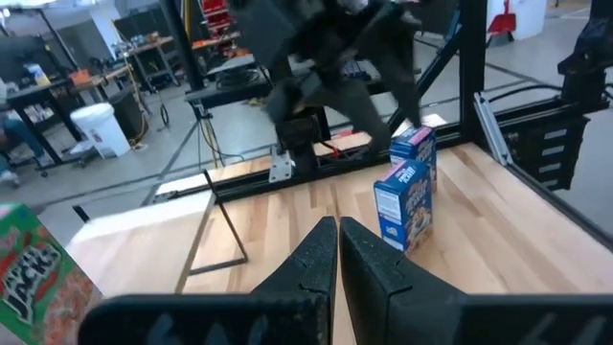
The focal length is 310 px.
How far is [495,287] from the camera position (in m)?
0.372

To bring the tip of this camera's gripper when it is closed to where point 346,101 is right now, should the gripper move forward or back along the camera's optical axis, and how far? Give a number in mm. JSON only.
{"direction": "forward", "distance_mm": 143}

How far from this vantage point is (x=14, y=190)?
139.67 inches

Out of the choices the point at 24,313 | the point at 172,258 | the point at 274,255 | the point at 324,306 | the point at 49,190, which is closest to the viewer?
the point at 324,306

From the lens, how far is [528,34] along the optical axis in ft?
12.209

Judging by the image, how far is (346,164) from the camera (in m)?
0.670

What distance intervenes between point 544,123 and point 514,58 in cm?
342.0

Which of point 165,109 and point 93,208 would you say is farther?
point 165,109

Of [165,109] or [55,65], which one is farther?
[165,109]

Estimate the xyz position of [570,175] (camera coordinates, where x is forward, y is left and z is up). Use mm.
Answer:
(696, -593, -1)

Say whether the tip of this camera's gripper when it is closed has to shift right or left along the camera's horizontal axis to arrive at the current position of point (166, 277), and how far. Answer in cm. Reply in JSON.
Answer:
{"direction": "left", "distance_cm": 15.5}

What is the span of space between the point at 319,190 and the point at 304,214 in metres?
0.075

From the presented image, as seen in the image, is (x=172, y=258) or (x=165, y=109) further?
(x=165, y=109)

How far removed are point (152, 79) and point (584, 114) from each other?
5.770 m

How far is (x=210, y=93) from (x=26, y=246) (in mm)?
867

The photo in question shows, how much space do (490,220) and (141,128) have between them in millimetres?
4558

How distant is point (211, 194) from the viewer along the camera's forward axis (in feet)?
1.443

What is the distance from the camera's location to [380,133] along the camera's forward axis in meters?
0.253

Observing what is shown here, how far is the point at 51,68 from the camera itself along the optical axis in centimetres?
352.0

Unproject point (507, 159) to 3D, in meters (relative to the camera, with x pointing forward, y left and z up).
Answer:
(0.567, -0.365, 0.029)

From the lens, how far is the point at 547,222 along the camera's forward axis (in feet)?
1.426

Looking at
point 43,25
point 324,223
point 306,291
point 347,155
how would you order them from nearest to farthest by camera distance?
1. point 306,291
2. point 324,223
3. point 347,155
4. point 43,25

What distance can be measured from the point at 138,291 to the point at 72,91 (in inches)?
173.50

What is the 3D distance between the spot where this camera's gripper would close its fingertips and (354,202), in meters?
0.480

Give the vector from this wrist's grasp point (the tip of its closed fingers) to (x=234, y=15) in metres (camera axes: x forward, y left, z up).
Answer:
(0.096, 0.060, 0.125)

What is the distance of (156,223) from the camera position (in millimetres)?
404

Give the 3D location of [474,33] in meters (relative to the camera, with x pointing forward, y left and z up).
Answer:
(0.549, -0.295, 0.254)
